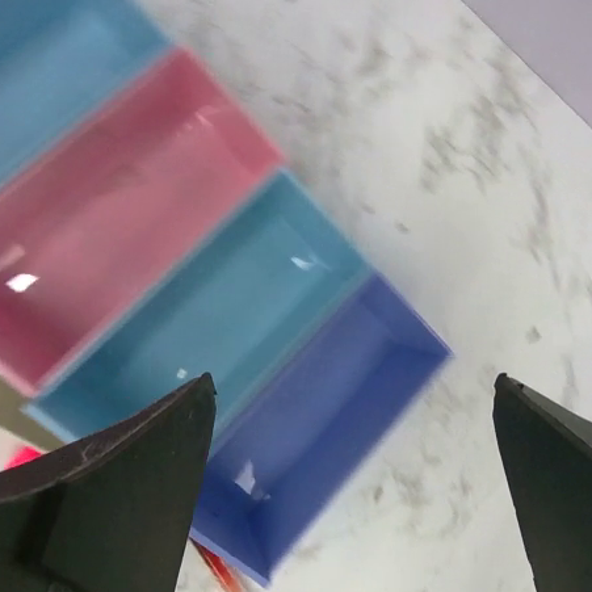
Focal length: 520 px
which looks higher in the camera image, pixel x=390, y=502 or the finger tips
the finger tips
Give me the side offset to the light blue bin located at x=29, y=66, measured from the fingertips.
left by 18.0 centimeters
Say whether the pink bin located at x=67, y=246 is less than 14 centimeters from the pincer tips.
no
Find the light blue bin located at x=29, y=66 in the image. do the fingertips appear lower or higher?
lower
